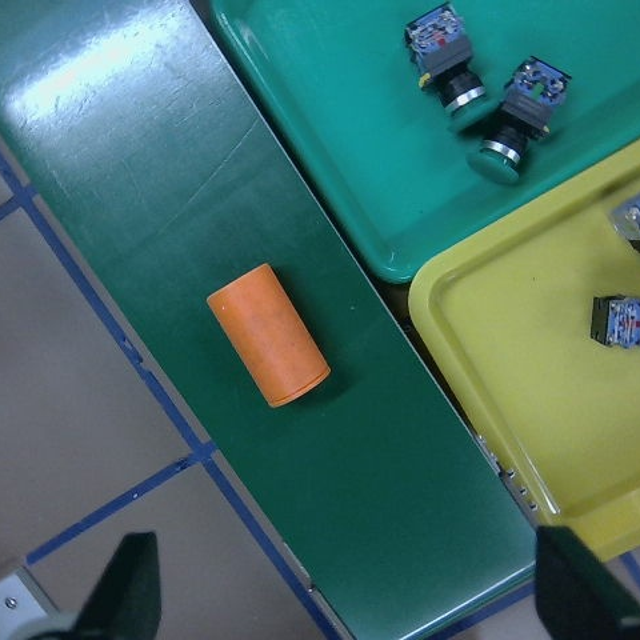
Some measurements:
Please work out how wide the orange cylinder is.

44 mm

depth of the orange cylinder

378 mm

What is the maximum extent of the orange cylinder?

81 mm

